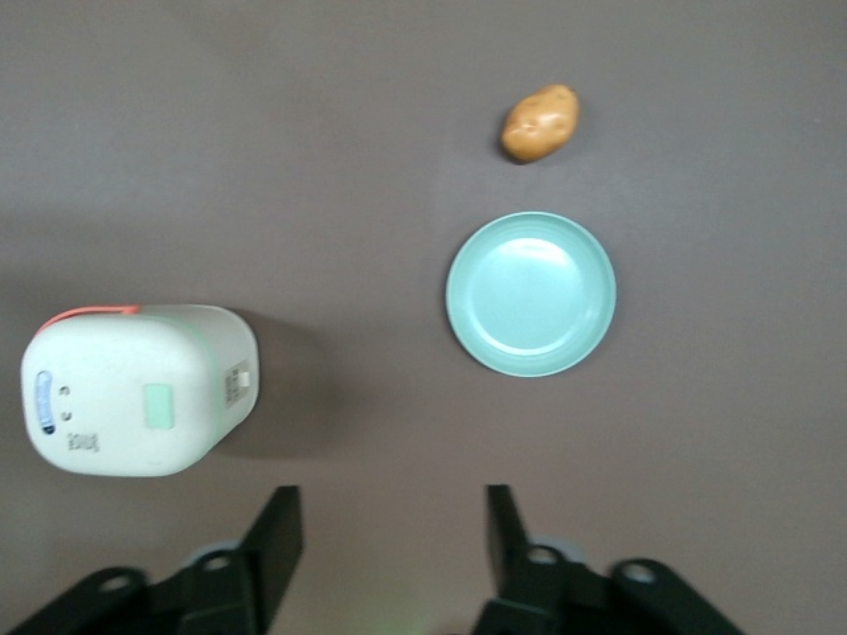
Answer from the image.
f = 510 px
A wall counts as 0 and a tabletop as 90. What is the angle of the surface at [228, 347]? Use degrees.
4

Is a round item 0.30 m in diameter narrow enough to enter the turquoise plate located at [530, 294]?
no

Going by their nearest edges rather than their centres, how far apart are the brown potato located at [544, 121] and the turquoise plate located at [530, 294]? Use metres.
0.06

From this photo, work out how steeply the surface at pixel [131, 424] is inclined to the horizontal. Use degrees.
1

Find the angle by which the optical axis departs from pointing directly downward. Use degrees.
8

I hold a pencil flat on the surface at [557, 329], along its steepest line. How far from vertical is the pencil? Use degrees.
88

